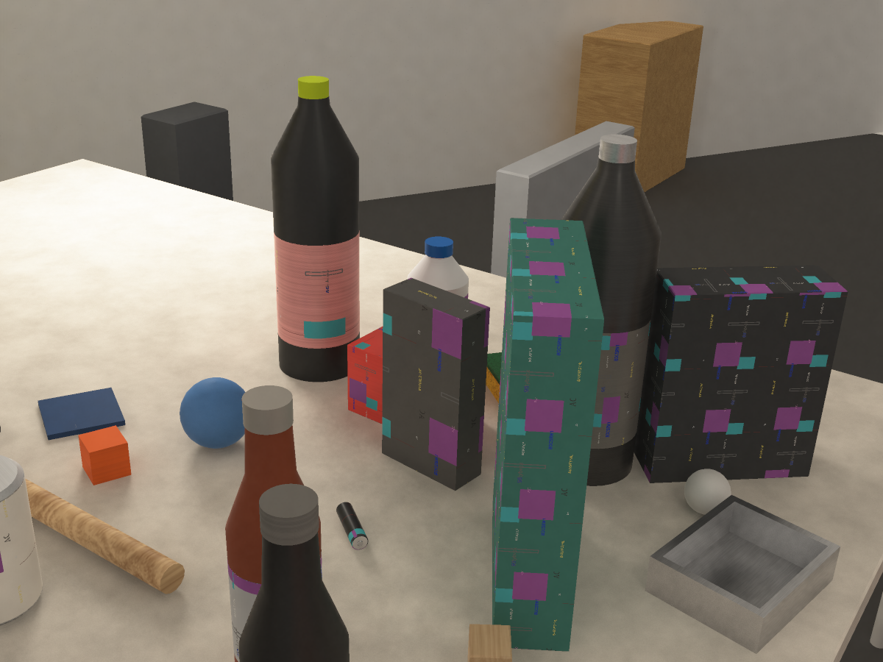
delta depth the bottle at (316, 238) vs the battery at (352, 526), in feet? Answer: 0.6 ft
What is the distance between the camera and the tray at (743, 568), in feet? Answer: 2.9 ft
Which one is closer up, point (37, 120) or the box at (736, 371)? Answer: The box at (736, 371)
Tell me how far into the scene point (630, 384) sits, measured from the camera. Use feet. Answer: 3.1 ft
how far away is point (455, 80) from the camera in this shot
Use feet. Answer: 12.6 ft
